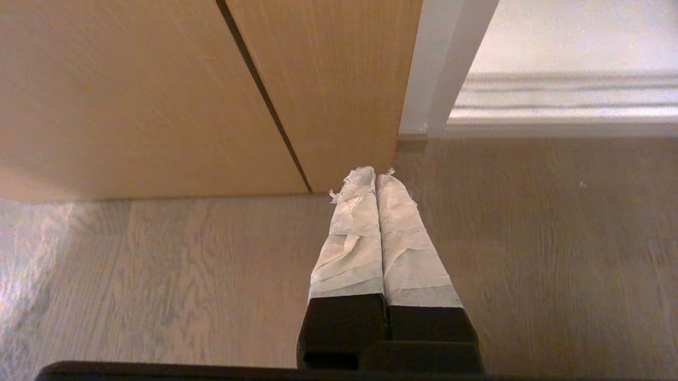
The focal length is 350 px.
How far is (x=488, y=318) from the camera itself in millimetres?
637

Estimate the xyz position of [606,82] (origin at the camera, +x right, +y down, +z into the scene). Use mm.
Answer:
(537, -228, 686)

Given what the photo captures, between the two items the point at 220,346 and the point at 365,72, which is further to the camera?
the point at 220,346

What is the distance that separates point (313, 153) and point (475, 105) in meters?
0.374

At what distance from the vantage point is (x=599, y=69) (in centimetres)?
69.1

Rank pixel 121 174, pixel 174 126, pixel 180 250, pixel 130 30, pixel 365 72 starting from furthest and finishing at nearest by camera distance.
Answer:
1. pixel 180 250
2. pixel 121 174
3. pixel 174 126
4. pixel 365 72
5. pixel 130 30

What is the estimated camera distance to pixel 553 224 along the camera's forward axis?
680 mm

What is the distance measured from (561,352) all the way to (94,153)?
0.850 meters

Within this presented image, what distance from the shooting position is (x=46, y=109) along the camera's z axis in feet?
1.318

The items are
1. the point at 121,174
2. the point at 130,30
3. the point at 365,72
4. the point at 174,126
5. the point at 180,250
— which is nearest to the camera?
the point at 130,30

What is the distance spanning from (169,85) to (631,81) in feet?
2.746

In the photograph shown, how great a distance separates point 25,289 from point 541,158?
111.9 cm

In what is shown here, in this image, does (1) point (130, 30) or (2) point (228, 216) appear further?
(2) point (228, 216)

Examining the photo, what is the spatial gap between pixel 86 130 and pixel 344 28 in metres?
0.377

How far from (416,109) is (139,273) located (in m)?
0.642

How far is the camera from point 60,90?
366mm

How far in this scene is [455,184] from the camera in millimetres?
717

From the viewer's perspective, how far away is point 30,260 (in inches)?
29.03

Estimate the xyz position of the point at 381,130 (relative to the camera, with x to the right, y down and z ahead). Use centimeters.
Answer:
(5.6, -8.6, 46.1)

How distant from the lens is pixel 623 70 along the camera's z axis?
686 millimetres

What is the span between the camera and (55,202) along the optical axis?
76.2cm

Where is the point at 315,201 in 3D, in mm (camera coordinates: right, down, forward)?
(-49, 14, 726)

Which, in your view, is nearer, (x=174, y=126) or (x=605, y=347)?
(x=174, y=126)
